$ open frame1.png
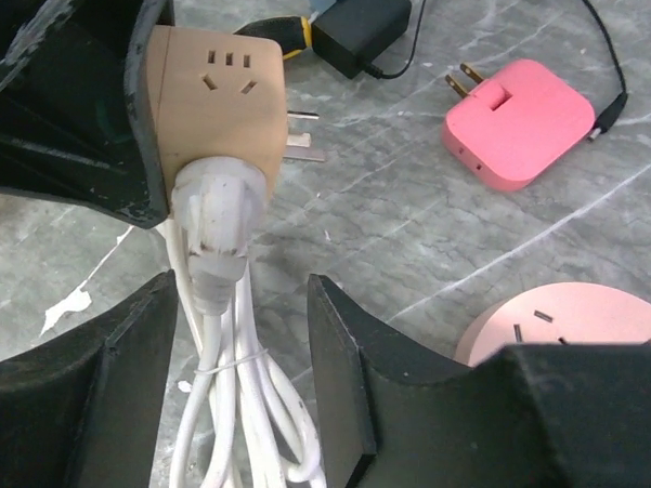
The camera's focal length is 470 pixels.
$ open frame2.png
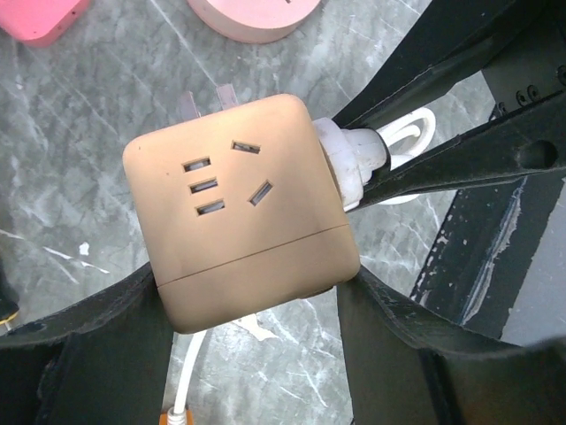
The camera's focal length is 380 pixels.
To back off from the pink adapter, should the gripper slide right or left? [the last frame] right
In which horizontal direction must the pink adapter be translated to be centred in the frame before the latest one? left
